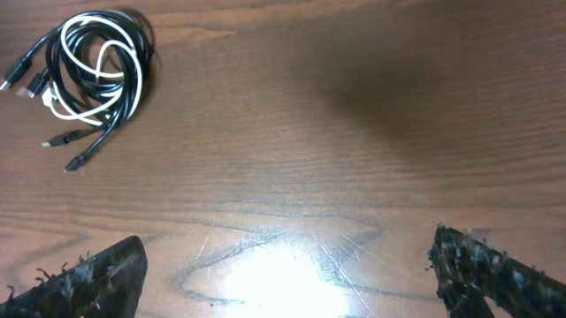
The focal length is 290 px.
lateral and vertical end effector move to the black plug at 12,75 - left by 28.2 cm, then up by 2.6 cm
forward gap from fingertips along the gripper's axis to the black plug at 12,75 - 23.3 cm
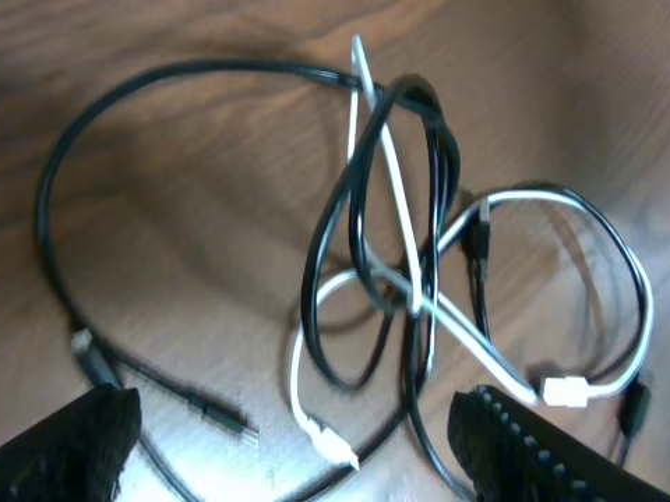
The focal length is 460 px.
forward gap from fingertips along the gripper's axis to the white plug at 566,391 - 13.2 cm
